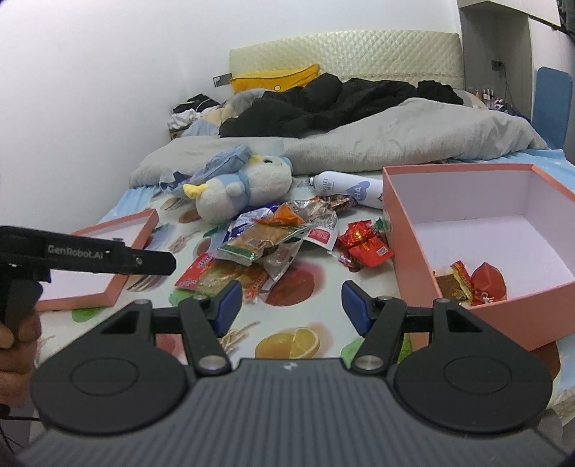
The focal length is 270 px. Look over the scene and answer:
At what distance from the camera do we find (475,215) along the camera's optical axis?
0.431m

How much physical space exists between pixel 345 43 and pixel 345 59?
132 millimetres

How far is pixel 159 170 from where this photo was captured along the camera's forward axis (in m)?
0.821

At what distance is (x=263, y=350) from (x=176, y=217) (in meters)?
0.464

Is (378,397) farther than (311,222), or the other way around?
(311,222)

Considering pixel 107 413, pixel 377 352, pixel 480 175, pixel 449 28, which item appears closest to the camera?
pixel 107 413

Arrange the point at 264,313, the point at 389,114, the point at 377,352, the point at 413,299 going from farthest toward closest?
the point at 389,114
the point at 264,313
the point at 413,299
the point at 377,352

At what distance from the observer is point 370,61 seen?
1627mm

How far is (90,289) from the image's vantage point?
16.39 inches

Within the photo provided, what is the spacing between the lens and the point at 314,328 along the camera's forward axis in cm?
31.4

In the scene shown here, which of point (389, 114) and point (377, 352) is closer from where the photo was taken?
point (377, 352)

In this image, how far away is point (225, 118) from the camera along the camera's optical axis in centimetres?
140.8

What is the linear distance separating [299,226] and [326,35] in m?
1.809

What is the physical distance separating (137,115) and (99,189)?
58.6 cm

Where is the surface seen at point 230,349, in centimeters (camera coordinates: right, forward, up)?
(-7.6, 29.3, -15.5)

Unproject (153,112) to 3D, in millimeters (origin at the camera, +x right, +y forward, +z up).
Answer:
(-985, 1587, 784)

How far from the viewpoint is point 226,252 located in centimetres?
40.3

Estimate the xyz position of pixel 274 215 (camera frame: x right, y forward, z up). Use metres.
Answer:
(-0.033, 0.488, 0.013)

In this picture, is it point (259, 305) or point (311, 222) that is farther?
point (311, 222)

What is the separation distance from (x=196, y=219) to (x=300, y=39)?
5.627 feet

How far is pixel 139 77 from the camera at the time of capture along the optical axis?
1375 millimetres

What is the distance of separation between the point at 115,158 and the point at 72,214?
45.6cm

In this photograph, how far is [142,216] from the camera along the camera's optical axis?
621mm
